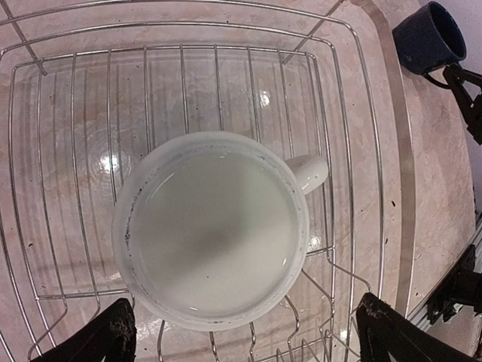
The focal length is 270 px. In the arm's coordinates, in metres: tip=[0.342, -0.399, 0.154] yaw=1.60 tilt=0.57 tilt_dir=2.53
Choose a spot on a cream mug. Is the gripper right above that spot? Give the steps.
Cream mug: at (212, 220)
Going straight down, the gripper lands at: (222, 286)
Offset right in the image ≈ -0.003 m
Offset up in the image ≈ 0.033 m
Image right, in the arm's axes = (cos(yaw), sin(yaw)) = (cos(1.60), sin(1.60)) = (-0.029, 1.000)
Image up, in the arm's axes = (-sin(yaw), cos(yaw)) = (-1.000, -0.029)
Move = offset right · image right + offset up · image up = -0.003 · (-0.029, 1.000) + 0.033 · (-1.000, -0.029) = (-0.033, -0.004) m
Target = tip + move = (0.342, -0.399) + (-0.033, -0.004) = (0.309, -0.403) m
Length of the move = √((-0.033)² + (-0.004)²) = 0.033 m
Lined up (within 0.02 m)? 0.033 ≥ 0.02, so no
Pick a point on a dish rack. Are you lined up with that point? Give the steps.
Dish rack: at (276, 75)
Going straight down, the gripper lands at: (222, 286)
Offset right in the image ≈ 0.092 m
Offset up in the image ≈ 0.157 m
Image right, in the arm's axes = (cos(yaw), sin(yaw)) = (cos(1.60), sin(1.60)) = (-0.029, 1.000)
Image up, in the arm's axes = (-sin(yaw), cos(yaw)) = (-1.000, -0.029)
Move = offset right · image right + offset up · image up = 0.092 · (-0.029, 1.000) + 0.157 · (-1.000, -0.029) = (-0.160, 0.087) m
Target = tip + move = (0.342, -0.399) + (-0.160, 0.087) = (0.182, -0.312) m
Length of the move = √((-0.160)² + 0.087²) = 0.182 m
Lined up (within 0.02 m)? 0.182 ≥ 0.02, so no
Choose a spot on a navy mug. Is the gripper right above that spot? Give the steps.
Navy mug: at (429, 39)
Going straight down, the gripper lands at: (222, 286)
Offset right in the image ≈ 0.282 m
Offset up in the image ≈ 0.225 m
Image right, in the arm's axes = (cos(yaw), sin(yaw)) = (cos(1.60), sin(1.60)) = (-0.029, 1.000)
Image up, in the arm's axes = (-sin(yaw), cos(yaw)) = (-1.000, -0.029)
Move = offset right · image right + offset up · image up = 0.282 · (-0.029, 1.000) + 0.225 · (-1.000, -0.029) = (-0.233, 0.275) m
Target = tip + move = (0.342, -0.399) + (-0.233, 0.275) = (0.109, -0.124) m
Length of the move = √((-0.233)² + 0.275²) = 0.360 m
Lined up (within 0.02 m)? 0.360 ≥ 0.02, so no
